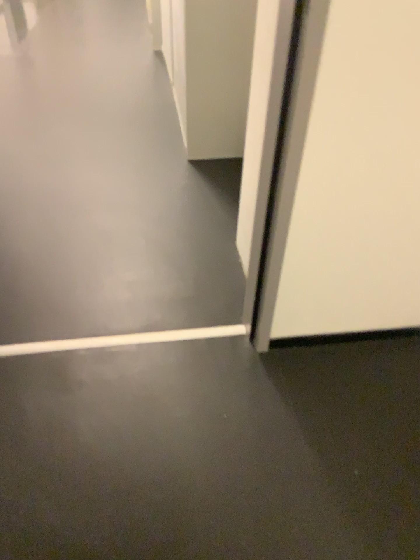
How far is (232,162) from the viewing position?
8.05 ft

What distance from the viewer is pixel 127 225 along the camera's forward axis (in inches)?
77.2

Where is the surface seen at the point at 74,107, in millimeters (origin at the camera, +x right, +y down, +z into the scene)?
(-876, -1085, 2979)

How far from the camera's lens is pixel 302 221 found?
1.15 m

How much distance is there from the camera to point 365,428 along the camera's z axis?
4.11 ft

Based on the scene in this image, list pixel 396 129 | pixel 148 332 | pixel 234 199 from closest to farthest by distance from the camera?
pixel 396 129, pixel 148 332, pixel 234 199

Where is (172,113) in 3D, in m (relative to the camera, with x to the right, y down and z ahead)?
(-0.23, -1.03, 2.94)

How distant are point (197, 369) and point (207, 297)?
1.05 feet

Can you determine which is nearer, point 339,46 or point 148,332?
point 339,46

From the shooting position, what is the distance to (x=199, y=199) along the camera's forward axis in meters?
2.14

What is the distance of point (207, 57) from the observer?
2.12 meters

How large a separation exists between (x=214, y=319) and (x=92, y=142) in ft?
4.99

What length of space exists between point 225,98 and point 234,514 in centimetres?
185

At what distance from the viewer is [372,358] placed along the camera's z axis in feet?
4.72

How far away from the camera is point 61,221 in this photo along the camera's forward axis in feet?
6.48

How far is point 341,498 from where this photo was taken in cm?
111

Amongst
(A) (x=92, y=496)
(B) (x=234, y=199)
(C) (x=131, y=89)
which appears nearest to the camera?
(A) (x=92, y=496)

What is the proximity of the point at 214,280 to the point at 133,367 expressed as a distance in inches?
18.8

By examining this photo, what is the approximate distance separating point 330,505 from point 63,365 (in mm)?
834

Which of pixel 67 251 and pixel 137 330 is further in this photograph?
pixel 67 251

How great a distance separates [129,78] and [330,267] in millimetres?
2767

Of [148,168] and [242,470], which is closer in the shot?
[242,470]

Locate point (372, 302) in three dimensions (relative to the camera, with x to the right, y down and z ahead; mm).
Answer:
(494, 85, 1390)
